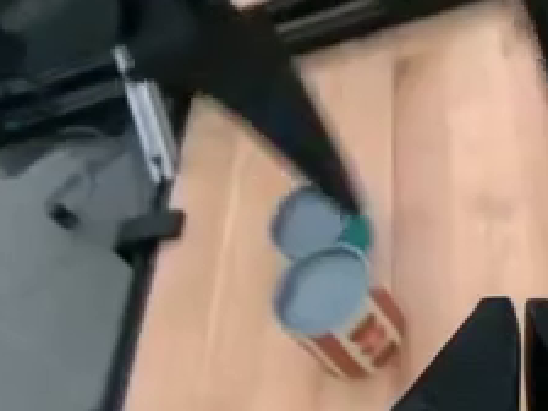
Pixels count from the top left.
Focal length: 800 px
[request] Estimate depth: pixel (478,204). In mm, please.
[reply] 525mm
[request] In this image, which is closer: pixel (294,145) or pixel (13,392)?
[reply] pixel (294,145)
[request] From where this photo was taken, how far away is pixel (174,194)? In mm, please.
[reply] 686mm
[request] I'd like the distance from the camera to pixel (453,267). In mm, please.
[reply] 506mm
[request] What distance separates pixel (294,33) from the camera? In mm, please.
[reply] 716mm
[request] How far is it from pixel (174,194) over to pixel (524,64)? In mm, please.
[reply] 304mm
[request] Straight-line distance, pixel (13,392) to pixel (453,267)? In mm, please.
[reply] 1536mm
